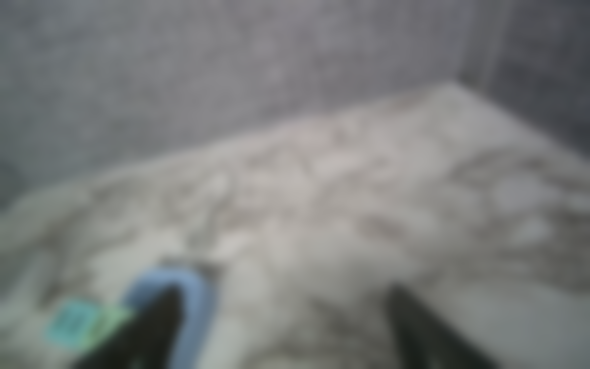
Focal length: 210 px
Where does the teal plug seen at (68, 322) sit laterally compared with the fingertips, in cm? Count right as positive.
-16.5

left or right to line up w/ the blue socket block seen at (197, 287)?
left

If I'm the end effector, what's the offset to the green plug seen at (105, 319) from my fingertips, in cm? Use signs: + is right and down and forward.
[-13.3, 7.1, 3.2]

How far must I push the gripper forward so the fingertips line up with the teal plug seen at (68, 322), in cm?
3.4

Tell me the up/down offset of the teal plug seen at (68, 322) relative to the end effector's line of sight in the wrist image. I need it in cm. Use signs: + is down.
7.7

